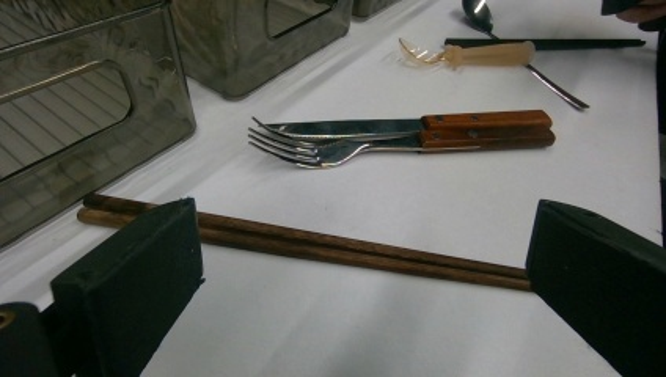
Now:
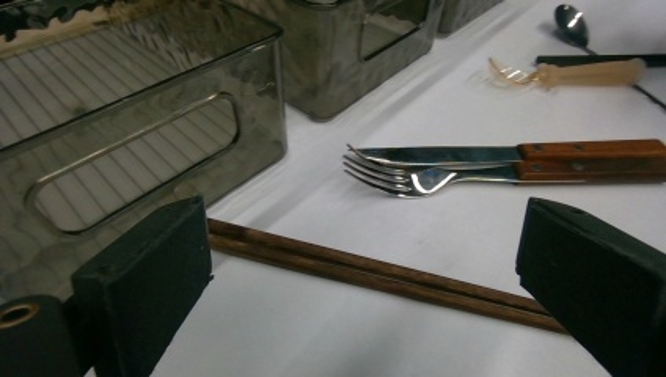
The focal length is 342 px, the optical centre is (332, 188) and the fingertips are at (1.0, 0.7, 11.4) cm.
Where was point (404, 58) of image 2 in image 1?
[319, 39]
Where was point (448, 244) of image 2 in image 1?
[353, 209]
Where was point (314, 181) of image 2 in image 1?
[224, 156]
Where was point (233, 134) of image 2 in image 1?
[128, 106]
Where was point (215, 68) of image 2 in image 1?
[94, 32]
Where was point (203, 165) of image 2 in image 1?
[95, 139]
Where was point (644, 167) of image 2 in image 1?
[529, 133]
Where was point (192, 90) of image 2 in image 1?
[68, 54]
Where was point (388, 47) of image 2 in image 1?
[299, 27]
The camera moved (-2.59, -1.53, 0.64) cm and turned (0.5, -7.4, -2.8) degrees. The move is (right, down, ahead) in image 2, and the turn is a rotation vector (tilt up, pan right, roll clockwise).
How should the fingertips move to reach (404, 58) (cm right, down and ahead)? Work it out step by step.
Same point in image 1: (319, 39)
Lens distortion: small
Without the rotation = (319, 39) rotated by (-0.5, 7.4, 2.8) degrees = (370, 42)
Shift in x = 370 - 404 = -34 px
Pixels from centre = 370 - 332 = 38 px
Depth = (focal length · move right - pixels from centre · move ahead) / shift = (342 · (-2.59) - 38 · 0.64) / (-34) = (-885.78 - 24.32) / (-34) = -910.1 / (-34) = 26.8 cm
Right of the camera = (x - centre x) · depth / focal length = (404 - 332) · 26.8 / 342 = 5.6 cm
Down from the camera = (y - centre y) · depth / focal length = (58 - 188) · 26.8 / 342 = -10.2 cm
From the fingertips = (right, down, depth) - fingertips = (5.6, -10.2, 26.8) - (1.0, 0.7, 11.4) = (4.6, -10.9, 15.4) cm
Between the fingers? no
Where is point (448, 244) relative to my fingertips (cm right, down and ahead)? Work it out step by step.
Same point in image 1: (353, 209)
Lens distortion: small
Without the rotation = (353, 209) rotated by (-0.5, 7.4, 2.8) degrees = (397, 214)
Shift in x = 397 - 448 = -51 px
Pixels from centre = 397 - 332 = 65 px
Depth = (focal length · move right - pixels from centre · move ahead) / shift = (342 · (-2.59) - 65 · 0.64) / (-51) = (-885.78 - 41.6) / (-51) = -927.38 / (-51) = 18.2 cm
Right of the camera = (x - centre x) · depth / focal length = (448 - 332) · 18.2 / 342 = 6.2 cm
Down from the camera = (y - centre y) · depth / focal length = (244 - 188) · 18.2 / 342 = 3.0 cm
From the fingertips = (right, down, depth) - fingertips = (6.2, 3.0, 18.2) - (1.0, 0.7, 11.4) = (5.2, 2.3, 6.8) cm
Between the fingers? no
